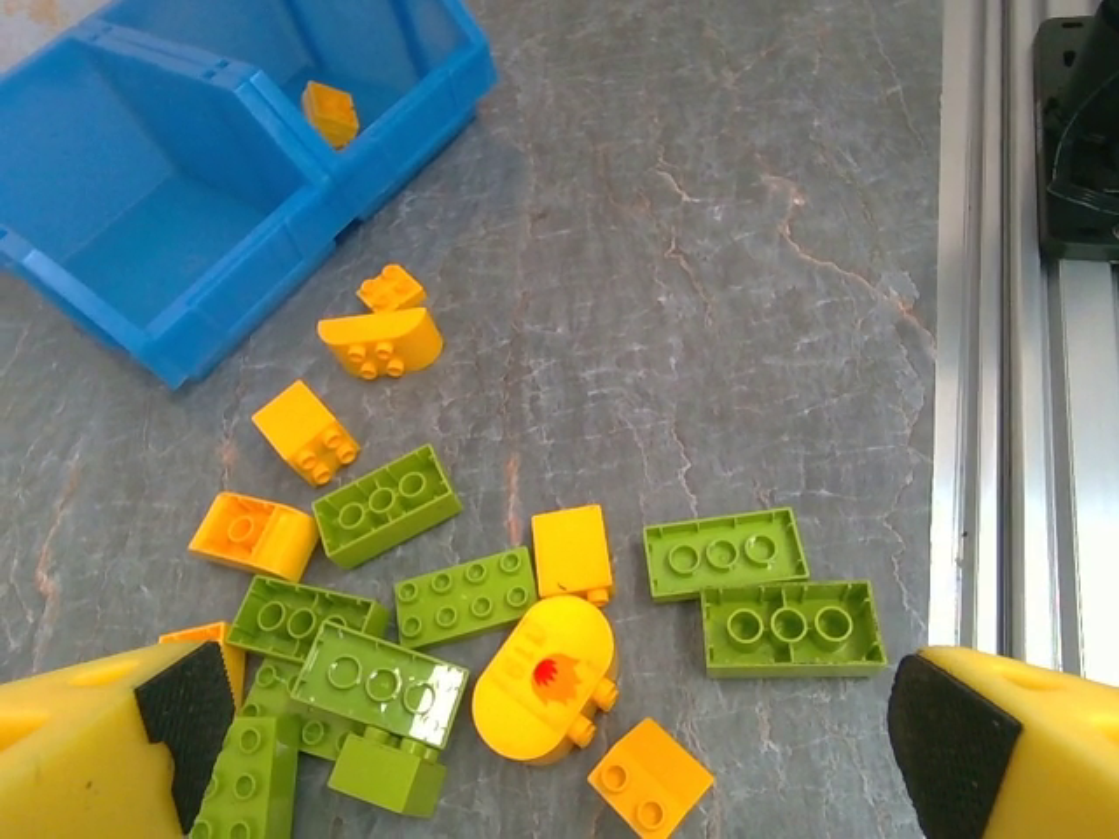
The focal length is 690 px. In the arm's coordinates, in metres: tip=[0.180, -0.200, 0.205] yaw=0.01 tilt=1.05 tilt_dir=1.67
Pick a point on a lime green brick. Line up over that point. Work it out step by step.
Lime green brick: at (472, 598)
Going straight down, the gripper lands at: (650, 795)
Offset right in the picture ~ -0.073 m
Offset up in the picture ~ 0.080 m
Picture right, in the arm's axes = (cos(yaw), sin(yaw)) = (cos(0.01), sin(0.01)) = (1.000, 0.010)
Picture up, in the arm's axes = (-sin(yaw), cos(yaw)) = (-0.010, 1.000)
Move = offset right * picture right + offset up * picture up = -0.073 * (1.000, 0.010) + 0.080 * (-0.010, 1.000) = (-0.074, 0.079) m
New position = tip + move = (0.180, -0.200) + (-0.074, 0.079) = (0.106, -0.121) m
Distance to move = sqrt((-0.074)**2 + 0.079**2) = 0.108 m
Lined up before the move (within 0.02 m)? 0.108 >= 0.02, so no
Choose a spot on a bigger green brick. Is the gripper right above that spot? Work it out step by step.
Bigger green brick: at (747, 549)
Going straight down, the gripper lands at: (650, 795)
Offset right in the picture ~ 0.047 m
Offset up in the picture ~ 0.092 m
Picture right, in the arm's axes = (cos(yaw), sin(yaw)) = (cos(0.01), sin(0.01)) = (1.000, 0.010)
Picture up, in the arm's axes = (-sin(yaw), cos(yaw)) = (-0.010, 1.000)
Move = offset right * picture right + offset up * picture up = 0.047 * (1.000, 0.010) + 0.092 * (-0.010, 1.000) = (0.046, 0.092) m
New position = tip + move = (0.180, -0.200) + (0.046, 0.092) = (0.226, -0.108) m
Distance to move = sqrt(0.046**2 + 0.092**2) = 0.103 m
Lined up (within 0.02 m)? 0.103 >= 0.02, so no
